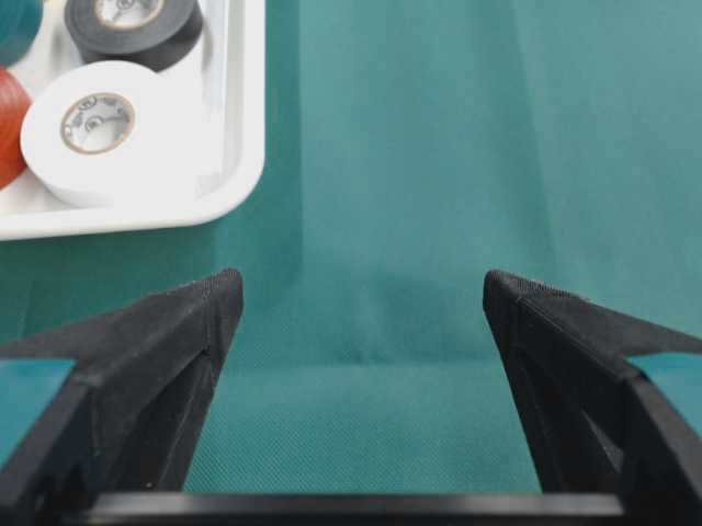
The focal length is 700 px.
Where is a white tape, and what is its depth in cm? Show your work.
Pixel: (111, 132)
Edge pixels: (22, 134), (199, 134)
Size in pixels = 199 - 22 = 177 px
Actual size ~ 8.4 cm
Depth = focal length * actual size / size in pixels = 700 * 8.4 / 177 = 33.2 cm
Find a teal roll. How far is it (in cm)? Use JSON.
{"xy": [25, 24], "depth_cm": 36.7}
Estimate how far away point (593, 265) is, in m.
0.309
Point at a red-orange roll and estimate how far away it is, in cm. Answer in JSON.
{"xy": [18, 106], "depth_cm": 34.4}
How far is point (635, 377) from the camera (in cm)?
9.5
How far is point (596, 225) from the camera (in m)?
0.318
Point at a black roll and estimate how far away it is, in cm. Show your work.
Pixel: (155, 44)
Edge pixels: (71, 35), (199, 35)
Size in pixels = 199 - 71 = 128 px
Actual size ~ 6.5 cm
Depth = focal length * actual size / size in pixels = 700 * 6.5 / 128 = 35.5 cm
